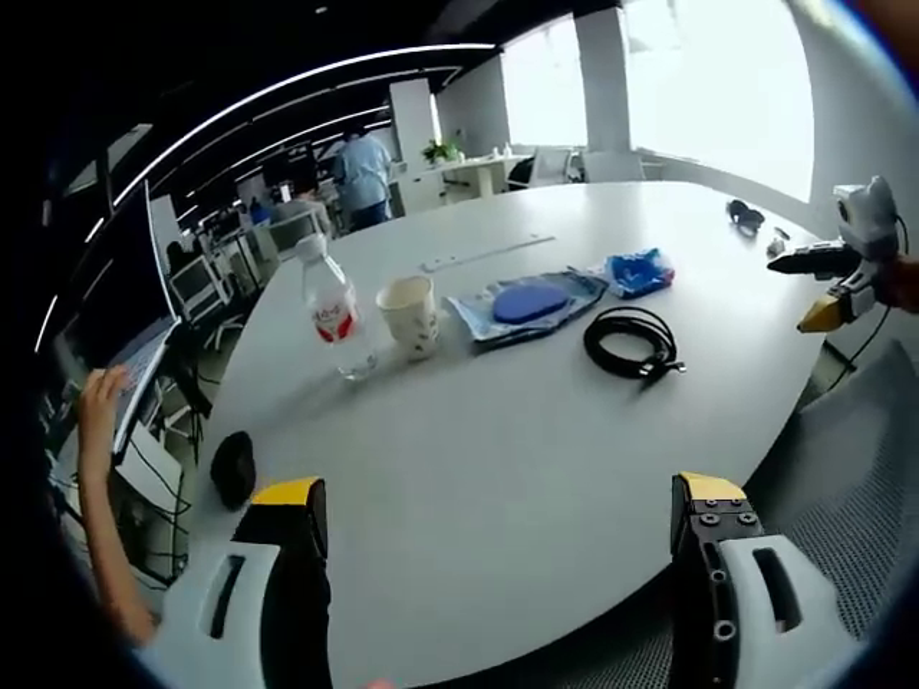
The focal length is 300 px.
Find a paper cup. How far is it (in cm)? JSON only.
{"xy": [412, 316], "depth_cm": 31.4}
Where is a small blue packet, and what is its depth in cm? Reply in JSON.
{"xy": [633, 272], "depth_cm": 44.7}
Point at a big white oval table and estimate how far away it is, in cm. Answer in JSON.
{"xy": [474, 460], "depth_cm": 24.9}
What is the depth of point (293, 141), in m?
3.540
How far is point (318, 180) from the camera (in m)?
2.516
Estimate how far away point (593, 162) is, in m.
1.357
